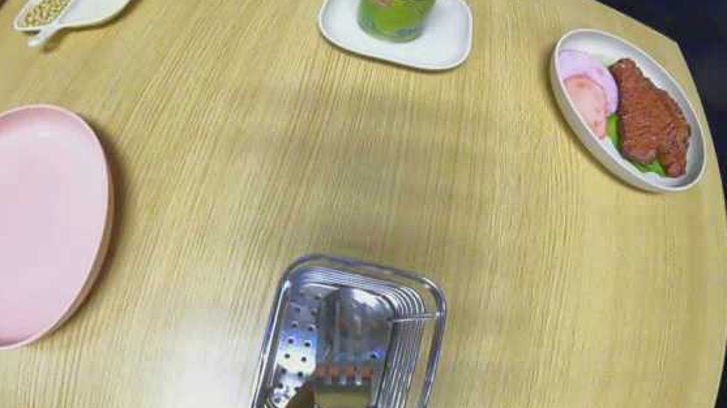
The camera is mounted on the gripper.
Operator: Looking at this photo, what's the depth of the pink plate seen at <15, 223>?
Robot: I'd say 24.4 centimetres.
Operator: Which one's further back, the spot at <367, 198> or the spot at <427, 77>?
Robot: Probably the spot at <427, 77>.
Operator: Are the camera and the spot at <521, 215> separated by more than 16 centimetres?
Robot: Yes.
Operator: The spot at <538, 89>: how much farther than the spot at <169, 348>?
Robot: Roughly 12.6 centimetres farther from the camera.
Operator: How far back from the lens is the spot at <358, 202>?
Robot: Roughly 29.4 centimetres.
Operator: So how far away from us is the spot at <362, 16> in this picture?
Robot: 33.9 centimetres from the camera.
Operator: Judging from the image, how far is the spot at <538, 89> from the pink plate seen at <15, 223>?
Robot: They're about 46.0 centimetres apart.
